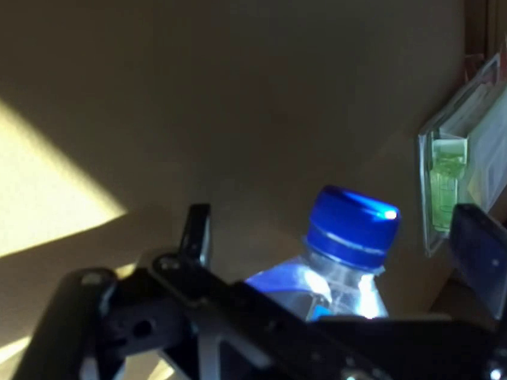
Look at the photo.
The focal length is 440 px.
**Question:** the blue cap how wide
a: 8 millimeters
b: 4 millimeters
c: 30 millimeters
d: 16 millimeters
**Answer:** c

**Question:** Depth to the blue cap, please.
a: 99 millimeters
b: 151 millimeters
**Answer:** b

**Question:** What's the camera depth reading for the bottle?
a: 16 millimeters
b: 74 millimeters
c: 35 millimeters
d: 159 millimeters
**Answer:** d

